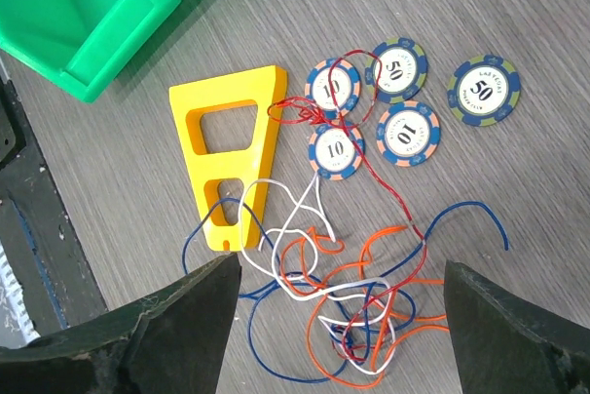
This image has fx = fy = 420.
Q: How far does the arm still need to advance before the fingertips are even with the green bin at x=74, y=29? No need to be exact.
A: 271 mm.
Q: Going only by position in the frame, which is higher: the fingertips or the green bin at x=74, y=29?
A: The green bin at x=74, y=29.
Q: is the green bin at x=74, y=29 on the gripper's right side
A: No.
